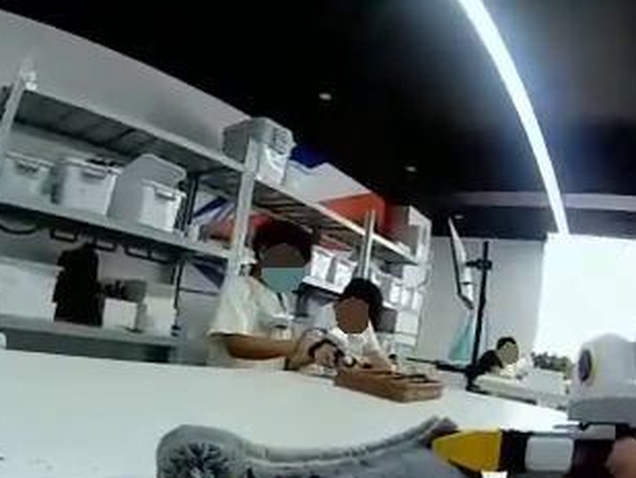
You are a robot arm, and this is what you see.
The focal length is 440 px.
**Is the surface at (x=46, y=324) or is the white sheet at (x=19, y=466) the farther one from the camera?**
The surface at (x=46, y=324).

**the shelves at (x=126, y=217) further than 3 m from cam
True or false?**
False.

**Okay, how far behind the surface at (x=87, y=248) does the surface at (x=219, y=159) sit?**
0.4 m.

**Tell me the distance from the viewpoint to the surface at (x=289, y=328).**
1.8 m.

